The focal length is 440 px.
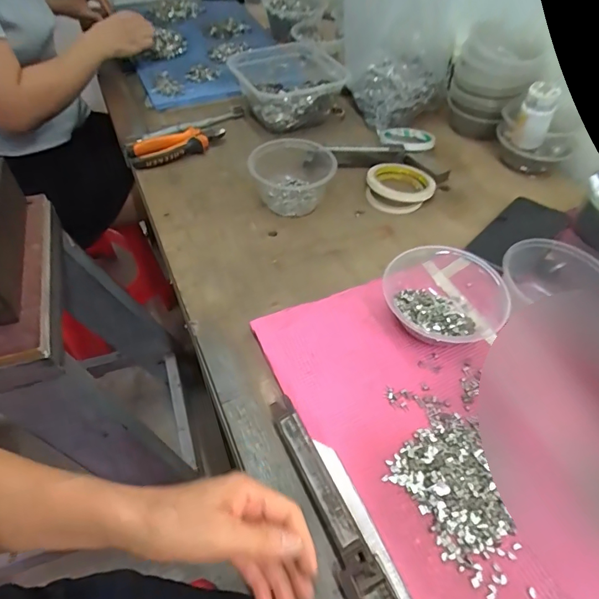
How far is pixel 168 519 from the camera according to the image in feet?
0.973

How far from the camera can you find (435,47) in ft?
2.307

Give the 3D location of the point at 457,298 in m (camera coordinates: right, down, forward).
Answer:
(0.180, -0.001, 0.497)

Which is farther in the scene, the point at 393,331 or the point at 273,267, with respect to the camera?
the point at 273,267

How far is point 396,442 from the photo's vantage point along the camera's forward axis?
15.28 inches

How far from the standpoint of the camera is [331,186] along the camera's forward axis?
2.083 ft

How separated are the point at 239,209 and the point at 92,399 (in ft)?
1.094

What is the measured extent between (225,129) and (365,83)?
0.824 ft

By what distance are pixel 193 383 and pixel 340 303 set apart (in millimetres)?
799

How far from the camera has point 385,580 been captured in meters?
0.313

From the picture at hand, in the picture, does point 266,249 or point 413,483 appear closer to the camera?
point 413,483

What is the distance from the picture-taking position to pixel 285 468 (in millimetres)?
383

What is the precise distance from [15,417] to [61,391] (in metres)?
0.064

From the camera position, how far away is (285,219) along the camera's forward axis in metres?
0.589

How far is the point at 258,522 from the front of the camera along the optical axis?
0.317 meters

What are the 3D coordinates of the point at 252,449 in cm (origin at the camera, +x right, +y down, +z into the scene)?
(-4.2, 13.5, 39.3)

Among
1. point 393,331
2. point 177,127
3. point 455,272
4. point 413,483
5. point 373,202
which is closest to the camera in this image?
point 413,483

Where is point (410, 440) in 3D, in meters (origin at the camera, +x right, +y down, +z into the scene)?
(0.099, 0.126, 0.389)

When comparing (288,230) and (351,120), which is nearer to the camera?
(288,230)

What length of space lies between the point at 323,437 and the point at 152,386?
34.78 inches

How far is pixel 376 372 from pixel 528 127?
44.2 cm

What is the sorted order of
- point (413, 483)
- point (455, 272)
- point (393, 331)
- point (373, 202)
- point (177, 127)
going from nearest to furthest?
point (413, 483) < point (393, 331) < point (455, 272) < point (373, 202) < point (177, 127)

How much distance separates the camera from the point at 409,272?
1.660ft
